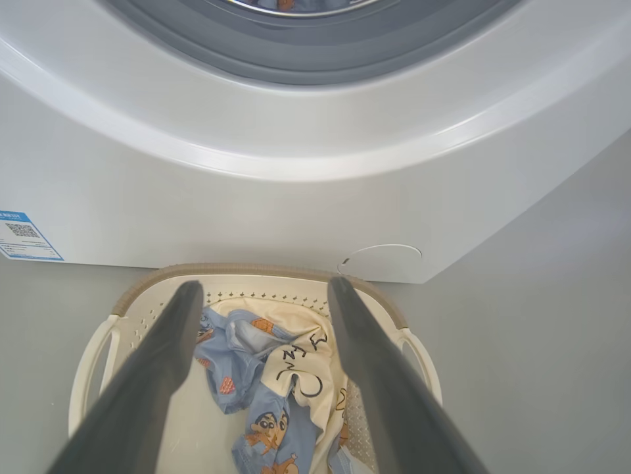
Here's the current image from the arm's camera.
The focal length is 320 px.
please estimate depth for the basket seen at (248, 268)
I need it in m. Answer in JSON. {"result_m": 0.323}
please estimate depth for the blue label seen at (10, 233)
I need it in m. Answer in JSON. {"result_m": 0.289}
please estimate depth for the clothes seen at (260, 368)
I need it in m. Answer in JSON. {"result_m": 0.350}
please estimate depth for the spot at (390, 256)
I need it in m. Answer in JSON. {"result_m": 0.440}
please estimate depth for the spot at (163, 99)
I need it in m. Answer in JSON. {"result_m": 0.215}
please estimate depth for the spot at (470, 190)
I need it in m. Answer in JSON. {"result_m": 0.328}
